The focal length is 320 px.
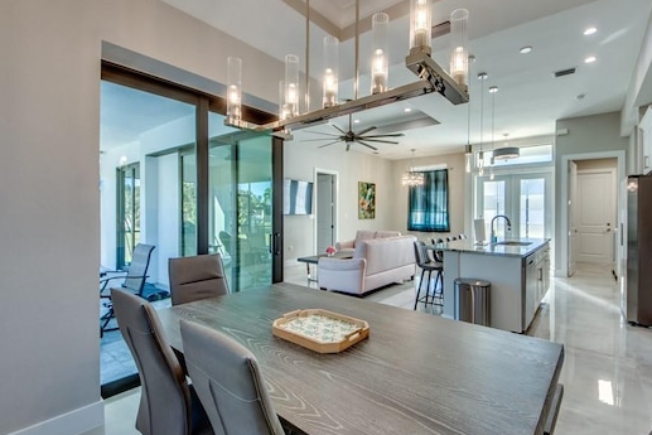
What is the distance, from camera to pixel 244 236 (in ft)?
12.0

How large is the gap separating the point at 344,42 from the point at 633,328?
4.36 m

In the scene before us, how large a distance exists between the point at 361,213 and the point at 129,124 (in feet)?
19.4

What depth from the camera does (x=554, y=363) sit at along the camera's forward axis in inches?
44.8

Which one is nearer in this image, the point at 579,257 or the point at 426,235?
the point at 579,257

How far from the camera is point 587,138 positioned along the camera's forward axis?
5.58m

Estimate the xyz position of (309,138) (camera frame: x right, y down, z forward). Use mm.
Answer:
(-330, -1813, 7536)

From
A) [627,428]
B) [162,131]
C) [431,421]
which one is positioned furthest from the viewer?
[162,131]

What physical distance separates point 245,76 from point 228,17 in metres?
0.47

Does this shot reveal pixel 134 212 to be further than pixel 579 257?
No

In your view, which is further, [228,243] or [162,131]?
[162,131]

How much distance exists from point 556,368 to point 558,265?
620 centimetres

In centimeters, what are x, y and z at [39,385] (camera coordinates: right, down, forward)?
(-160, 95, 198)

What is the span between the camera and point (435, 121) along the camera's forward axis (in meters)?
6.12

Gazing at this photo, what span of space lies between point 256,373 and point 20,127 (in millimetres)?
2069

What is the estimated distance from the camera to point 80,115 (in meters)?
2.11

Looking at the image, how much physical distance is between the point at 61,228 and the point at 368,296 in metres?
3.91

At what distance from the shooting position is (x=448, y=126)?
247 inches

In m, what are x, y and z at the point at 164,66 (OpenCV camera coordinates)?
(-1.15, -1.10, 2.50)

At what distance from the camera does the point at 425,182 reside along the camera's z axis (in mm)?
9303

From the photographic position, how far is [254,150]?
370 cm

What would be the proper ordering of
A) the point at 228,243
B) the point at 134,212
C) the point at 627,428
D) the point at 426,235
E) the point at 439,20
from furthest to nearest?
the point at 426,235 → the point at 134,212 → the point at 228,243 → the point at 439,20 → the point at 627,428

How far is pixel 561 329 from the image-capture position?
3.37m
